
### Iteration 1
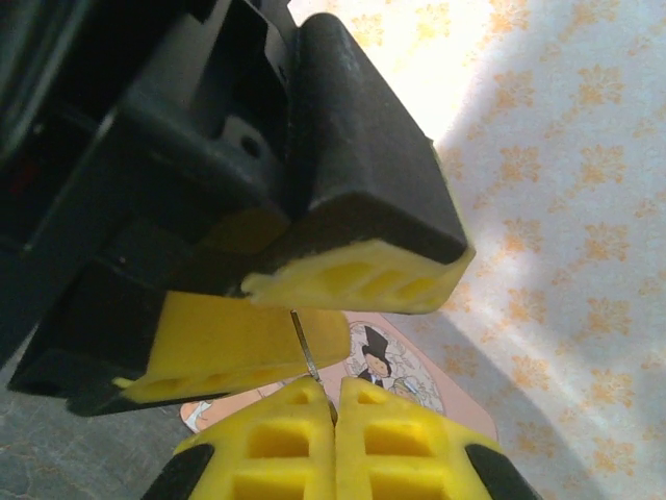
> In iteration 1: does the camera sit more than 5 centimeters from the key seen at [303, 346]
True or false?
true
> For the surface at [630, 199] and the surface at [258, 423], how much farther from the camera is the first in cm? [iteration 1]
41.2 centimeters

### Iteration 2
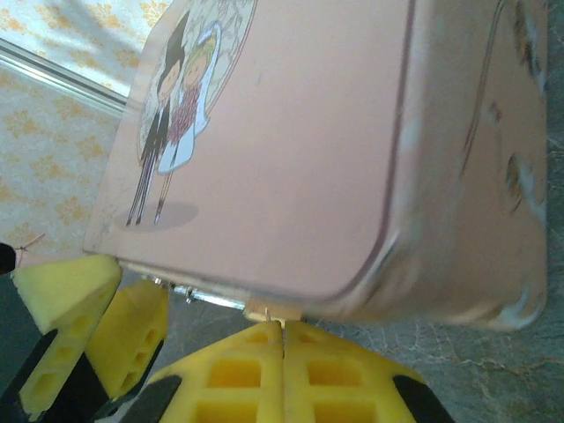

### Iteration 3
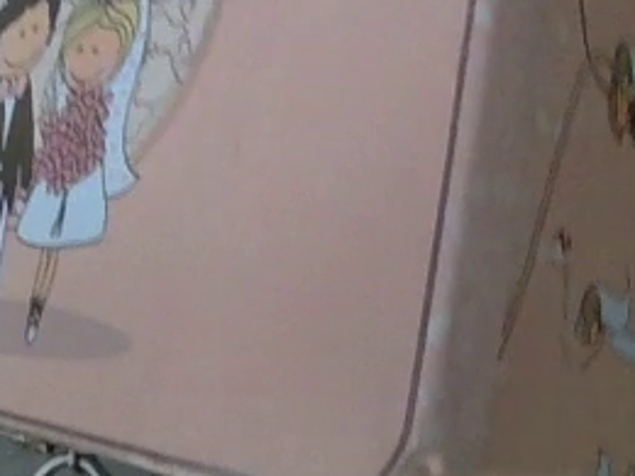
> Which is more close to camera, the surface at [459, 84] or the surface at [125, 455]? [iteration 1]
the surface at [125, 455]
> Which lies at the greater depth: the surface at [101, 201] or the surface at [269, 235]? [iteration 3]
the surface at [101, 201]

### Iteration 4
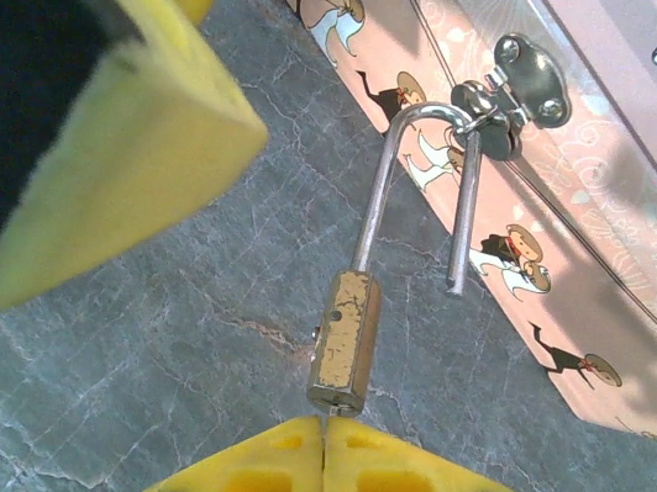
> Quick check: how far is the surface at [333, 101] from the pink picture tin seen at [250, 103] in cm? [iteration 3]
2.2 centimeters
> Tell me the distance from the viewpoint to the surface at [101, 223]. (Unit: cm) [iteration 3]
21.0 centimeters
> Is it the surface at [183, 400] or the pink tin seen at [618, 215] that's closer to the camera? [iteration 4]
the pink tin seen at [618, 215]
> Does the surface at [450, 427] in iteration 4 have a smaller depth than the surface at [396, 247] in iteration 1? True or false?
false
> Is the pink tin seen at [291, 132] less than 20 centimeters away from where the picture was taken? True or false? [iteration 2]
true
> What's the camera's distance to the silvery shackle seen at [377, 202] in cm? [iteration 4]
11.4 centimeters
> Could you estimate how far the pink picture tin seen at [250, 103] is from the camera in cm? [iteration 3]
18.6 centimeters
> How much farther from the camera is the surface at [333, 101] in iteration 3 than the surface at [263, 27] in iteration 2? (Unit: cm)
5.6 centimeters
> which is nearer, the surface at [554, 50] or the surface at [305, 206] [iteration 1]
the surface at [305, 206]
